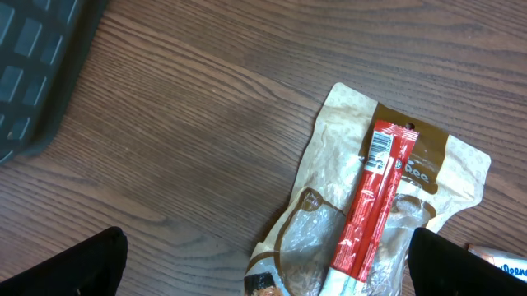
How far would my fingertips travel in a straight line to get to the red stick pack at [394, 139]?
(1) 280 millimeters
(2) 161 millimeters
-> 2
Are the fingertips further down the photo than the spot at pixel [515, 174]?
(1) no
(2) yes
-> 2
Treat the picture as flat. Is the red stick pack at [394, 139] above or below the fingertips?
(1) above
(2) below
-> 1
